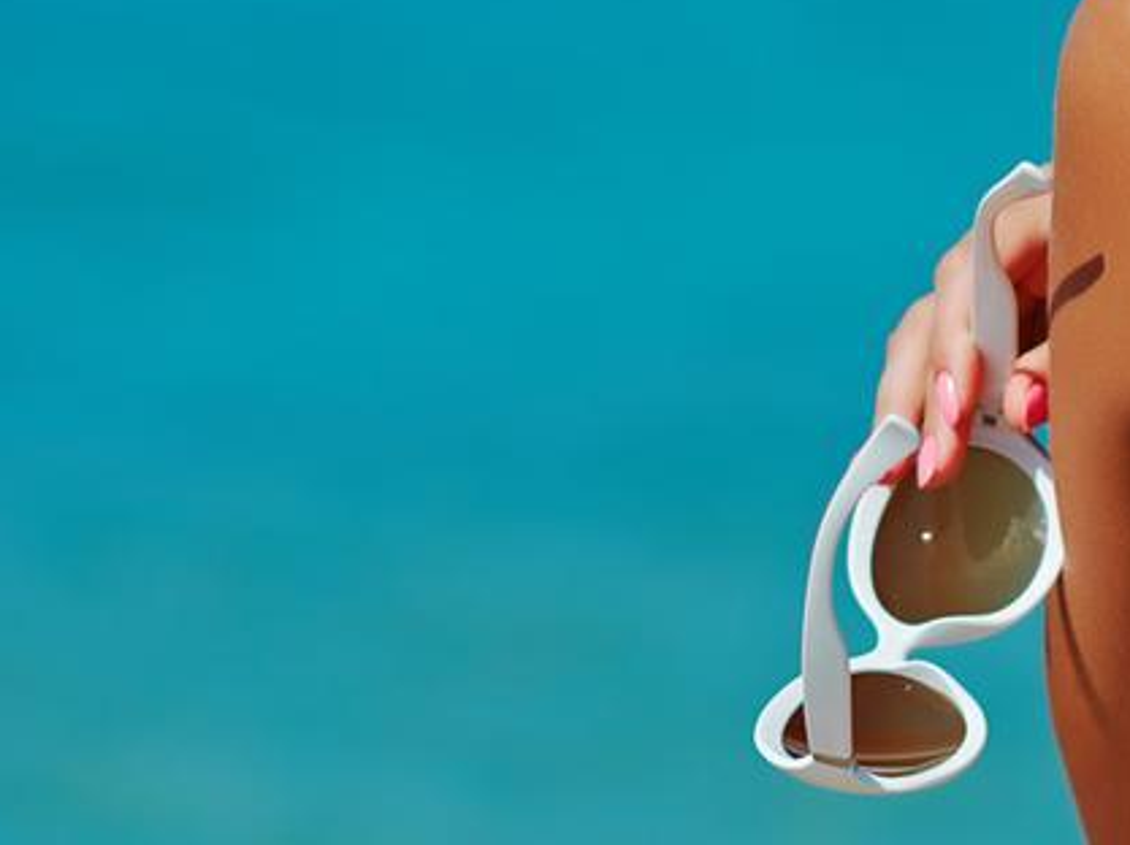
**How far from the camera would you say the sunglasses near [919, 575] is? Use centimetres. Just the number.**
147.1

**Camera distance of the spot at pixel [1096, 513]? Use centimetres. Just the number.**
135.8

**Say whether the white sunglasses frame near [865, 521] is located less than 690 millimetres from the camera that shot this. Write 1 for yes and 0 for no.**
0

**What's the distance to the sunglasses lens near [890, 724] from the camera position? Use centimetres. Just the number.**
146.5

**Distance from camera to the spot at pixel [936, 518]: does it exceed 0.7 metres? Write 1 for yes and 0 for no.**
1

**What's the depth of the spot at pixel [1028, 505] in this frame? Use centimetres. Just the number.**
143.2

